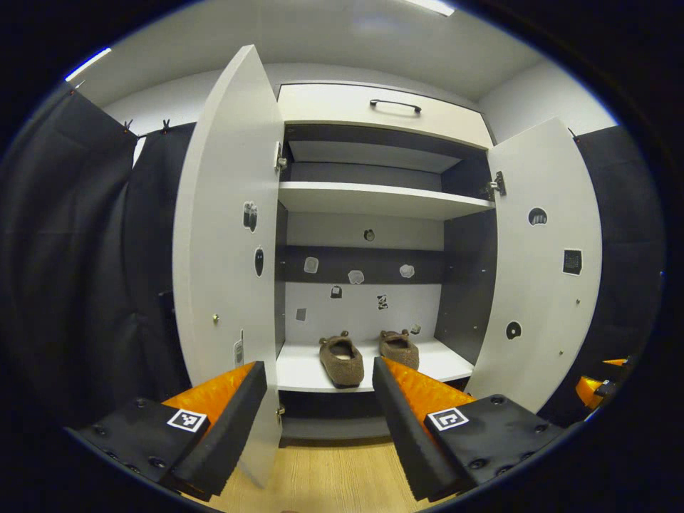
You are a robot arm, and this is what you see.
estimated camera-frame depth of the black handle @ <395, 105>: 425mm.
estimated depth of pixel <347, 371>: 431mm.
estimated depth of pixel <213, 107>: 132mm.
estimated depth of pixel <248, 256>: 274mm.
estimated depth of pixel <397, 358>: 475mm.
